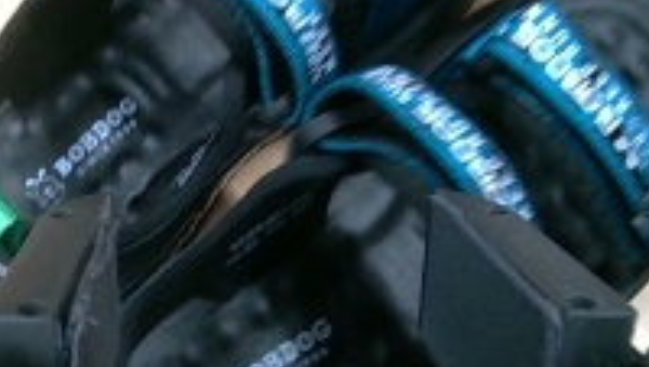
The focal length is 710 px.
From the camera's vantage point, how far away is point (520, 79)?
0.163 meters

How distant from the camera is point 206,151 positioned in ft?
0.568

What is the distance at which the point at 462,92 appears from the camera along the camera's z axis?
0.171 meters

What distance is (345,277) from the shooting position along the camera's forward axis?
0.552 ft

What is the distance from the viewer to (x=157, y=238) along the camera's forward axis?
0.565ft

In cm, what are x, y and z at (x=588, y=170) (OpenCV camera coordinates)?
(5.6, -0.3, 16.3)

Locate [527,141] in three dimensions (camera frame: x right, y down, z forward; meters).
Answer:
(0.044, -0.009, 0.165)

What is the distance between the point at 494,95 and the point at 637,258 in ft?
0.160

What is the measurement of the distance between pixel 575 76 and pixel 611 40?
0.111ft

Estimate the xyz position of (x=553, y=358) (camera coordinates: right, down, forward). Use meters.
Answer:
(0.023, 0.018, 0.076)

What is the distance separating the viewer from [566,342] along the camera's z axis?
0.246 feet

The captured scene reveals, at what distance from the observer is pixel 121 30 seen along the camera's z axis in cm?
17.7

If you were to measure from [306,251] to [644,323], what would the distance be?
0.106 m

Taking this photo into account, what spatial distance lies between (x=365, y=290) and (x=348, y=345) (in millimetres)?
13

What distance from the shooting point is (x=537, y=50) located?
16.1 cm

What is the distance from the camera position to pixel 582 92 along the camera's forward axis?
0.161 meters

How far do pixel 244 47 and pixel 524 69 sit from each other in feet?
0.198
